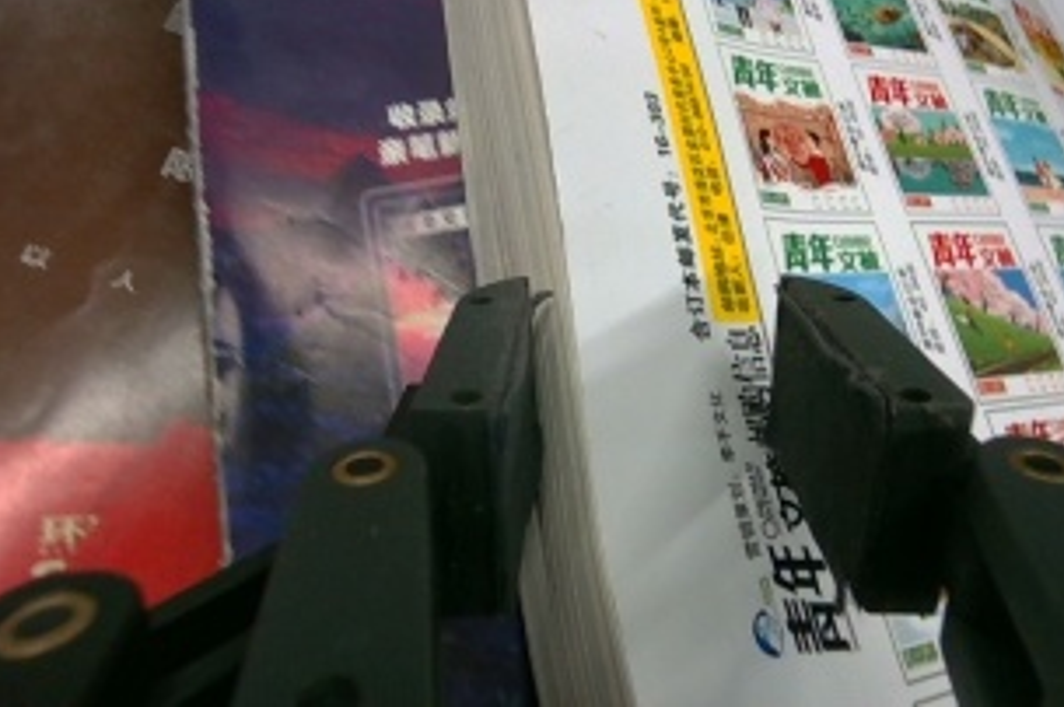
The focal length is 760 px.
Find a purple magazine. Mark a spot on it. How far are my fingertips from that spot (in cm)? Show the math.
Where the fingertips would meet: pixel (659, 336), depth ~ 11.4 cm
Purple magazine: pixel (323, 103), depth ~ 12.2 cm
Ahead = object depth - fingertip depth = 12.2 - 11.4 = 0.8 cm
Right of the fingertips ~ -5.3 cm
Down from the fingertips ~ -3.7 cm
Distance = sqrt(ahead**2 + right**2 + down**2) = sqrt(0.8**2 + (-5.3)**2 + (-3.7)**2) = 6.5 cm
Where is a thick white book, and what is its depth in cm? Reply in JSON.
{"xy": [778, 92], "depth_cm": 13.5}
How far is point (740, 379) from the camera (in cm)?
9.8
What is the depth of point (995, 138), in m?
0.171
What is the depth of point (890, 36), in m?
0.167
